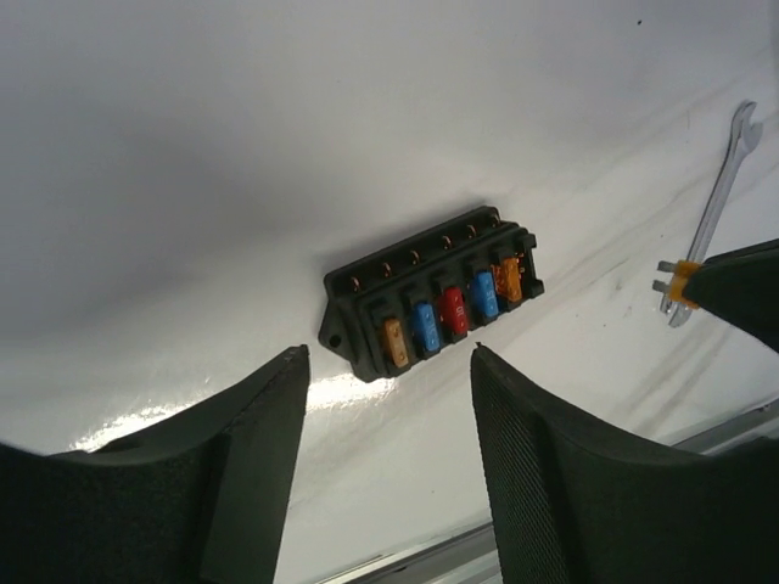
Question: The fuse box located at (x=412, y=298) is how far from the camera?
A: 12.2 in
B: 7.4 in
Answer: B: 7.4 in

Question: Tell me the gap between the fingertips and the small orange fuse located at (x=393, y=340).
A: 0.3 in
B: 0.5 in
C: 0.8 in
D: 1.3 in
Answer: D: 1.3 in

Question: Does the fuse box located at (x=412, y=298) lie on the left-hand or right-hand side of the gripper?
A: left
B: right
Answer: B: right

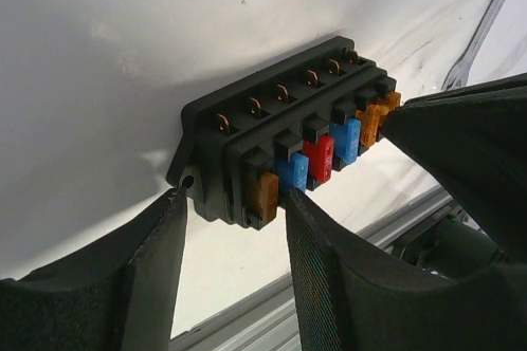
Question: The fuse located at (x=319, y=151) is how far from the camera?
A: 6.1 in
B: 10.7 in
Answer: A: 6.1 in

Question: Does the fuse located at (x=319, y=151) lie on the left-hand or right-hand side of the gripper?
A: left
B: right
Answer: B: right

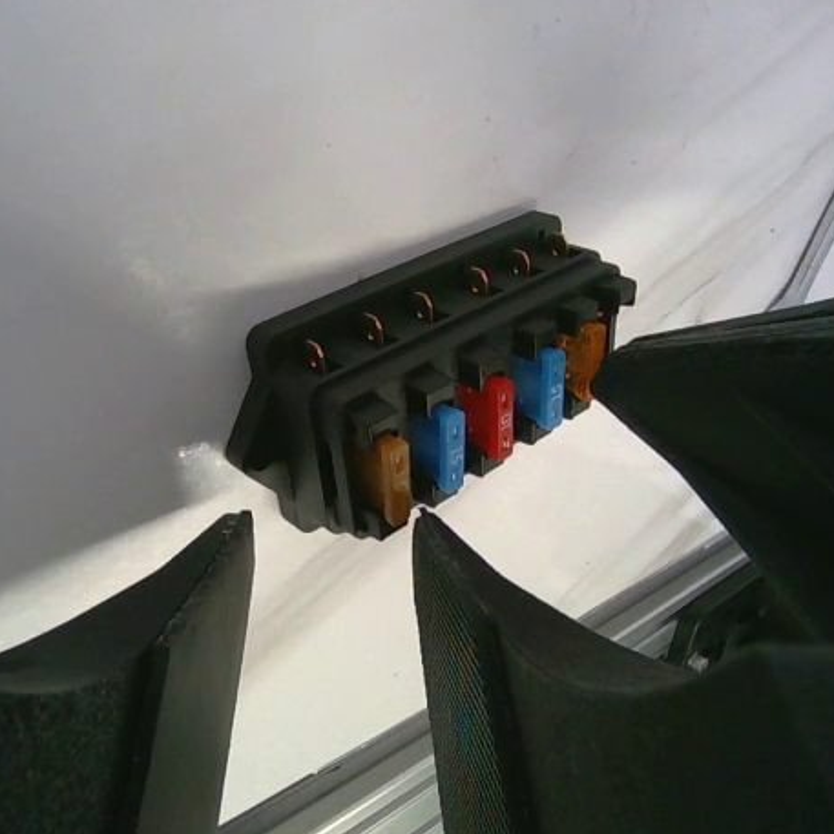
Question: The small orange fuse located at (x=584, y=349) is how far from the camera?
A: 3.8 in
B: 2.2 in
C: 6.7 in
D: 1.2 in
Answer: C: 6.7 in

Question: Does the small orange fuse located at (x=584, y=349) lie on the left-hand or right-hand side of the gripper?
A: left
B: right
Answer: B: right

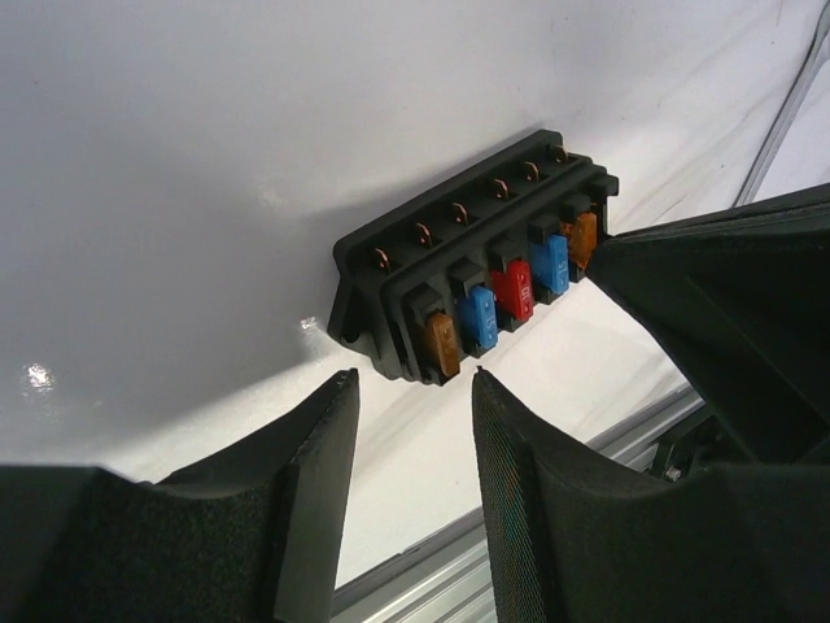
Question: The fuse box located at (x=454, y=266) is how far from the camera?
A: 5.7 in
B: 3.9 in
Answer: A: 5.7 in

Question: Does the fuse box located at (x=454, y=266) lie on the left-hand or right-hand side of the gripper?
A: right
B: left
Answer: A: right

